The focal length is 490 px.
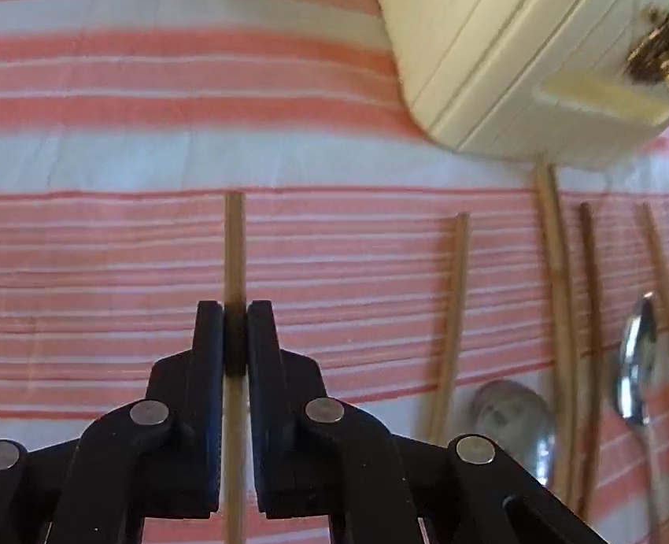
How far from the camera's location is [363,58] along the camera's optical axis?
8.70 inches

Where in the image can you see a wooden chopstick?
(234, 246)

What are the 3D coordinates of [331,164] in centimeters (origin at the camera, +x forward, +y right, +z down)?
(19.7, -0.1, -4.4)

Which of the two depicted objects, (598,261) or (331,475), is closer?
(331,475)

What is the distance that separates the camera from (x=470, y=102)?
7.37 inches

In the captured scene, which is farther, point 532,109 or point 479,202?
point 479,202

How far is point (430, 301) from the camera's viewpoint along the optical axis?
194 mm

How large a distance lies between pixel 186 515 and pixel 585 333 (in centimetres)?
20.4

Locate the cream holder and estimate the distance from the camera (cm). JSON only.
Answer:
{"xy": [534, 18], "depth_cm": 14.1}

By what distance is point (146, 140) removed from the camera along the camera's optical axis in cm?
17.5

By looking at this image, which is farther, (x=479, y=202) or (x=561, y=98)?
(x=479, y=202)

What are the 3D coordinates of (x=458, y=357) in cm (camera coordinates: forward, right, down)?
(19.1, 5.0, 3.5)

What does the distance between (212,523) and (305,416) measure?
9.4 cm

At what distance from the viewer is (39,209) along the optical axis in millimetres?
154

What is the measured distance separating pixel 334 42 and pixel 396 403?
16.6cm

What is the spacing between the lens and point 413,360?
0.604 ft

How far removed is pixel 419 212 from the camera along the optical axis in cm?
20.4

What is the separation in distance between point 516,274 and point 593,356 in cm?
6.1

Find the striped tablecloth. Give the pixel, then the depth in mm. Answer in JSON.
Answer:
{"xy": [77, 81], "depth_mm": 171}

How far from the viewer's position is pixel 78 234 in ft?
0.515
